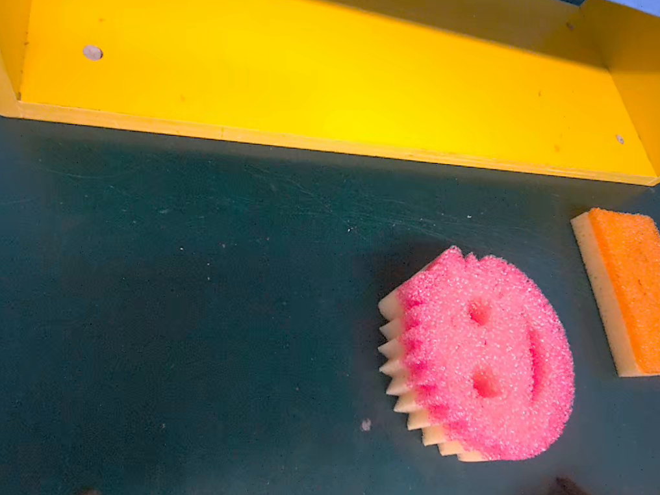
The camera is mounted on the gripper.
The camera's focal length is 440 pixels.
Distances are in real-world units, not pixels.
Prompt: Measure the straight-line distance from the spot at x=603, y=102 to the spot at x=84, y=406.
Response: distance from the spot at x=603, y=102 to the spot at x=84, y=406 is roughly 46.1 cm

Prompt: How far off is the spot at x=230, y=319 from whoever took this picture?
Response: From the viewpoint of this photo, the spot at x=230, y=319 is 22.0 cm away.

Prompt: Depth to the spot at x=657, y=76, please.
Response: The distance between the lens and the spot at x=657, y=76 is 39.4 cm.

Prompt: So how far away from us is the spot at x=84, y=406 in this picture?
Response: In camera coordinates, the spot at x=84, y=406 has a depth of 18.3 cm.

